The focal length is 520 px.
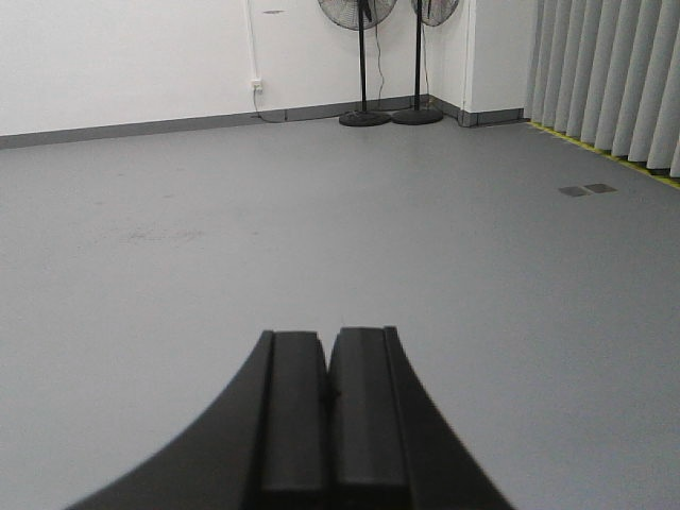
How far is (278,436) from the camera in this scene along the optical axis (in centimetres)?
10.2

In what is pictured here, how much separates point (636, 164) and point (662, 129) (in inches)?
11.47

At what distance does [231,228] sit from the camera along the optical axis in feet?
7.573

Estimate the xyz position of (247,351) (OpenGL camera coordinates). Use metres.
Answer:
(-0.240, -0.339, -1.530)

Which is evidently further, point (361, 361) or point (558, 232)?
point (558, 232)

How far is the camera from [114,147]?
3672 mm

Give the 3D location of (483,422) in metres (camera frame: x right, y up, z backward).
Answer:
(0.363, -0.440, -1.240)

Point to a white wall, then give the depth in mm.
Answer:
(129,54), 3714 mm

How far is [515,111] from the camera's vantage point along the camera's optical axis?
3596 millimetres

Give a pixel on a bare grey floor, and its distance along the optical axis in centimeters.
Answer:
(160, 235), 229.3 centimeters

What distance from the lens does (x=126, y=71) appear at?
12.332 feet

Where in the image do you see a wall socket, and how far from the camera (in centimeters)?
(256, 84), 391.1 centimeters

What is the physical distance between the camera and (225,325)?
1654mm

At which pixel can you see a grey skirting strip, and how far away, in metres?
(139, 128), 3.937 metres

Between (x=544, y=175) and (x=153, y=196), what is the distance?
2.018 m

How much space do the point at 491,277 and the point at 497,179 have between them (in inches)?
39.84

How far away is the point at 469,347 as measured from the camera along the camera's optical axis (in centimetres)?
148.6

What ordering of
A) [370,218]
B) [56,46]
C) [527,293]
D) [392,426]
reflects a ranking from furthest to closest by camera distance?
[56,46]
[370,218]
[527,293]
[392,426]

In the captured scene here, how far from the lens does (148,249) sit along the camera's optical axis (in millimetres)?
2178

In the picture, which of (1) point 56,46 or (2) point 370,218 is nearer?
(2) point 370,218

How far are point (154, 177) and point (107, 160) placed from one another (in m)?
0.583
